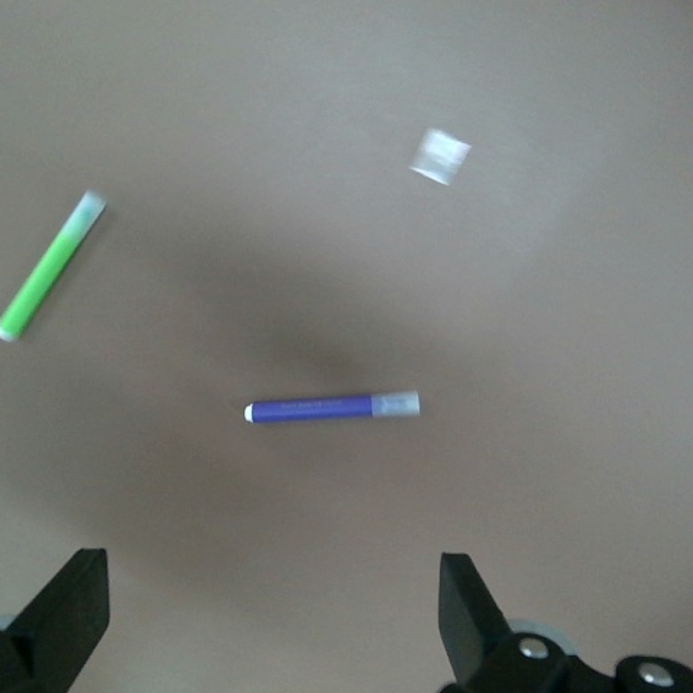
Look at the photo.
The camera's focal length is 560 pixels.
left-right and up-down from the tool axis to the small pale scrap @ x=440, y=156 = right by 9.7 cm / up by 17.4 cm
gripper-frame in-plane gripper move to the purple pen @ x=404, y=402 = right by 8.0 cm / up by 0.1 cm
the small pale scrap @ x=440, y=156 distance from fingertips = 30.3 cm
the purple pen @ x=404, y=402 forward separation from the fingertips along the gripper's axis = 26.3 cm
